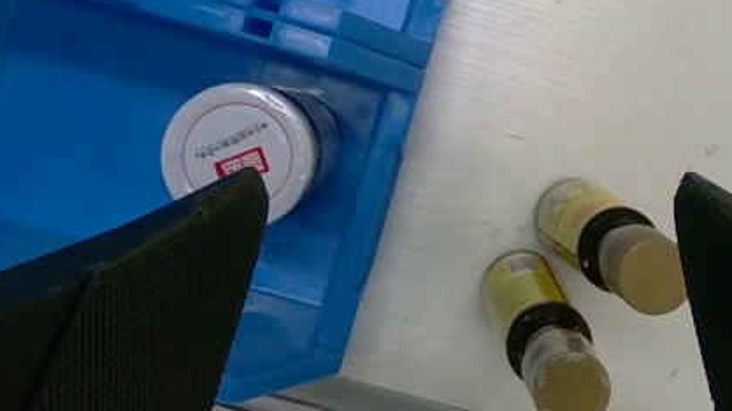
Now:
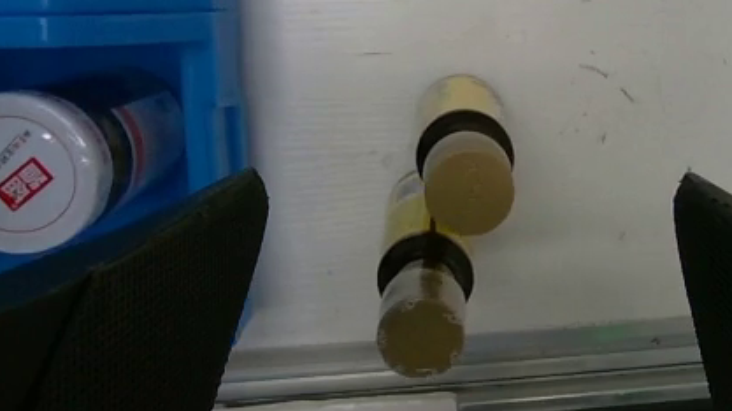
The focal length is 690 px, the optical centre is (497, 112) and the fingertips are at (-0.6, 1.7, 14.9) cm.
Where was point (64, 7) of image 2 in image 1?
[344, 34]
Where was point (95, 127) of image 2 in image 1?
[314, 138]
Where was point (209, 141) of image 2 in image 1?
[383, 176]
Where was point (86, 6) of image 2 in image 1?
[357, 37]
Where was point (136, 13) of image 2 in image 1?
[383, 54]
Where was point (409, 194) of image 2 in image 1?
[527, 268]
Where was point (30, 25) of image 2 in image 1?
[318, 40]
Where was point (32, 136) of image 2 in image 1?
[267, 129]
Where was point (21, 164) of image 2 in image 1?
[247, 149]
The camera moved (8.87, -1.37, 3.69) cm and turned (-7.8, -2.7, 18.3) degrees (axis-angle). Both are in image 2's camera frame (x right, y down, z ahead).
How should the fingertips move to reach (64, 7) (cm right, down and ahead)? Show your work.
Same point in image 1: (344, 34)
Lens distortion: small
Without the rotation = (344, 34) rotated by (7.8, 2.7, -18.3) degrees = (343, -12)
Shift in x = 343 - 64 = 279 px
Pixels from centre = 343 - 497 = -154 px
Depth = (focal length * move right - pixels from centre * move ahead) / shift = (690 * 8.87 - (-154) * 3.69) / 279 = (6120.3 - (-568.26)) / 279 = 6688.56 / 279 = 24.0 cm
Right of the camera ≈ -15.3 cm
Down from the camera ≈ -3.7 cm
From the fingertips = (right, down, depth) - fingertips = (-15.3, -3.7, 24.0) - (-0.6, 1.7, 14.9) = (-14.7, -5.4, 9.1) cm
If I closed now, would that point be between the fingertips? no
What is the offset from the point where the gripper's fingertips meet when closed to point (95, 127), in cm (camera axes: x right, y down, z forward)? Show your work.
Same point in image 1: (314, 138)
Lens distortion: small
Without the rotation = (314, 138) rotated by (7.8, 2.7, -18.3) degrees = (350, 96)
Shift in x = 350 - 95 = 255 px
Pixels from centre = 350 - 497 = -147 px
Depth = (focal length * move right - pixels from centre * move ahead) / shift = (690 * 8.87 - (-147) * 3.69) / 255 = (6120.3 - (-542.43)) / 255 = 6662.73 / 255 = 26.1 cm
Right of the camera ≈ -15.4 cm
Down from the camera ≈ 0.6 cm
From the fingertips = (right, down, depth) - fingertips = (-15.4, 0.6, 26.1) - (-0.6, 1.7, 14.9) = (-14.8, -1.1, 11.2) cm
If I closed now, would that point be between the fingertips? no
